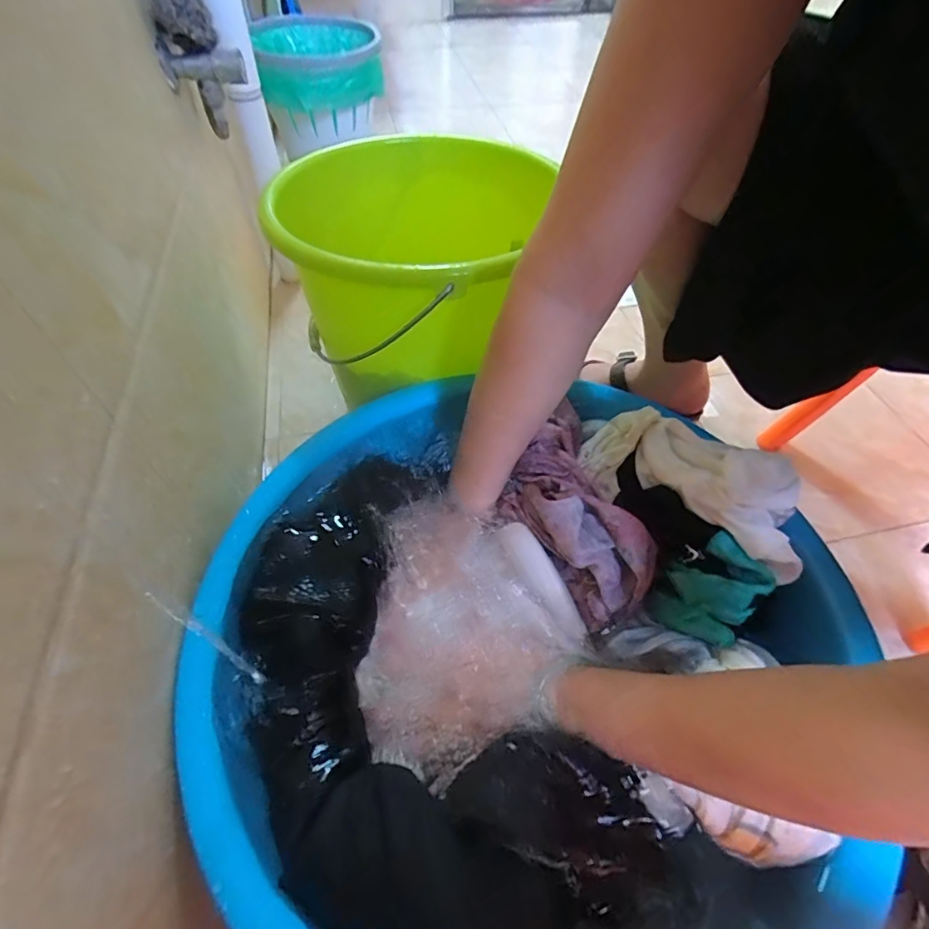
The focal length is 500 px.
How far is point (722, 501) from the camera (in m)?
0.370
